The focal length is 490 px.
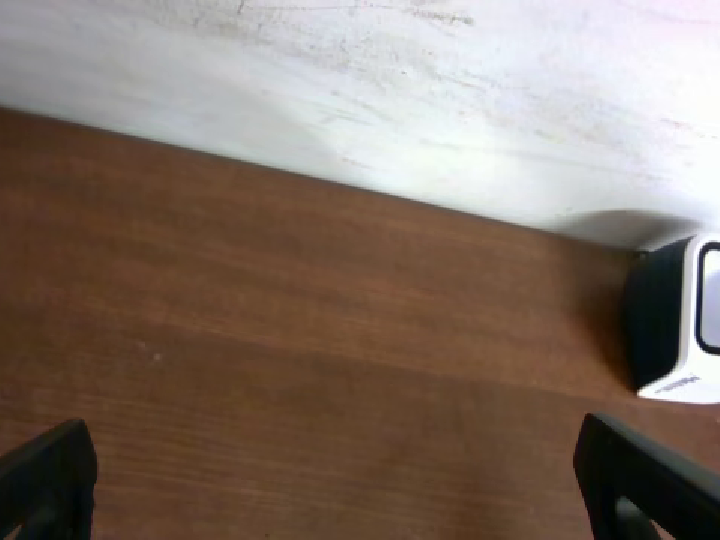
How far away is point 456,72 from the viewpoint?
0.317 m

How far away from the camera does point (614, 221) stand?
44.5 cm

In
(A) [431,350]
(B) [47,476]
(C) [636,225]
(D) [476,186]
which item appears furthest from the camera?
(C) [636,225]

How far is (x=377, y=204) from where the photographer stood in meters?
0.425

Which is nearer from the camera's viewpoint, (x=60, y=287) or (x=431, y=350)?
(x=60, y=287)

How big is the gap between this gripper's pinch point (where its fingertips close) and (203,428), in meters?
0.249

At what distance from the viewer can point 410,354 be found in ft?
1.231

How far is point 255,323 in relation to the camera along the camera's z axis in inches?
13.86

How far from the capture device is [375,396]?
1.162 feet

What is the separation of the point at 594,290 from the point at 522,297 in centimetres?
7.8

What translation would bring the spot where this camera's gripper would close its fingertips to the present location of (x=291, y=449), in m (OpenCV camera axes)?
(-0.041, 0.086, 0.228)

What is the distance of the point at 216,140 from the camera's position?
0.390 m

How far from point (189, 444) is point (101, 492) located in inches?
2.20

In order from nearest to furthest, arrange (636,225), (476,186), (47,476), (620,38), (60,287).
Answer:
1. (47,476)
2. (620,38)
3. (60,287)
4. (476,186)
5. (636,225)

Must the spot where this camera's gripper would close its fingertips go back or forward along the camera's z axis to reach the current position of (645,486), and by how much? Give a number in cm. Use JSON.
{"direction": "back", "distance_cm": 1.9}

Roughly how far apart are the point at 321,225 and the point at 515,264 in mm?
176

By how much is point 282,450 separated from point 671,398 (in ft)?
1.057

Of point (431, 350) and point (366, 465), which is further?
point (431, 350)

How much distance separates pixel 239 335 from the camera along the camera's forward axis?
0.345m

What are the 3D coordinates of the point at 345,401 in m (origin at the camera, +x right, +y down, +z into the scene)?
(-0.011, 0.093, 0.347)

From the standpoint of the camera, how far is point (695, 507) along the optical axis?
0.221ft

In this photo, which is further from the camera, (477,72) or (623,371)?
(623,371)

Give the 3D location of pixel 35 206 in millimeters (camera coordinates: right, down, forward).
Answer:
(-236, -46, 342)

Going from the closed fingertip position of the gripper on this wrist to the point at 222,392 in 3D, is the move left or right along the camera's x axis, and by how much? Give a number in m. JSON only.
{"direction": "left", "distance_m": 0.088}

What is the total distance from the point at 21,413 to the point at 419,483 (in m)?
0.260

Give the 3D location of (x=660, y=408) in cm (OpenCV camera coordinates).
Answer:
(25.3, 11.7, 41.7)
